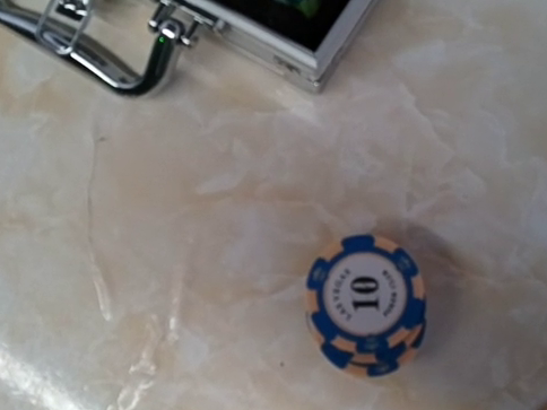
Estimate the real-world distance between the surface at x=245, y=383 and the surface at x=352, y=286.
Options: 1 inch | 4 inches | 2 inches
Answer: 2 inches
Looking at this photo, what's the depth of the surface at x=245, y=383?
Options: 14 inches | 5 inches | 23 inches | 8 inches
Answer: 8 inches
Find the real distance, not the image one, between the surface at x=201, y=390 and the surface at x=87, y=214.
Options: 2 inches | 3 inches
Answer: 3 inches
